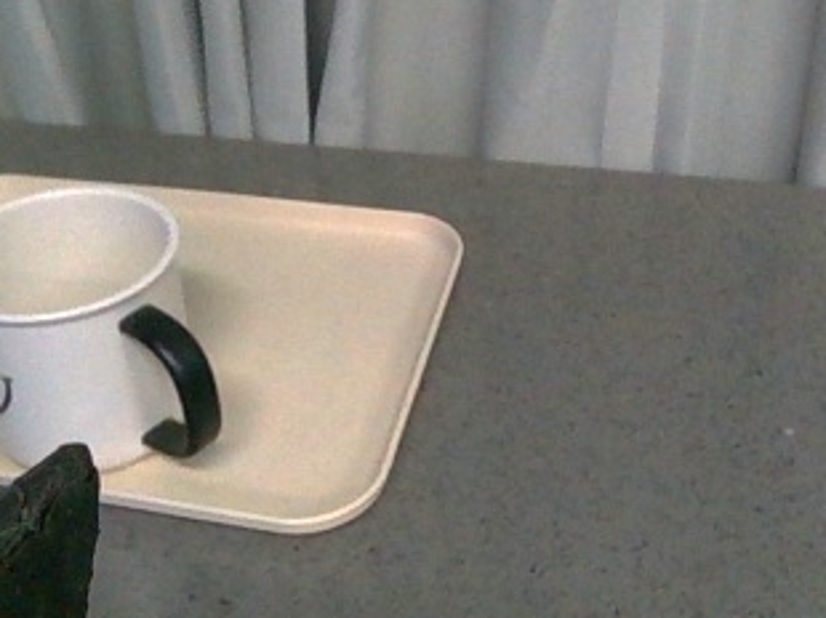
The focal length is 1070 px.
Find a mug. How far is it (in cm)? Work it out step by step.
Location: (57, 283)
Endpoints: (40, 192), (104, 467)
Span in pixels = √((104 - 40)² + (467 - 192)²) = 282 px
Real span ≈ 11.8 cm
Distance from the camera = focal length · real span / span in pixels = 1070 · 11.8 / 282 = 44.8 cm
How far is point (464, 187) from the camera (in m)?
0.641
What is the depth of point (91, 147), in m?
0.695
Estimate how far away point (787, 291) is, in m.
0.540
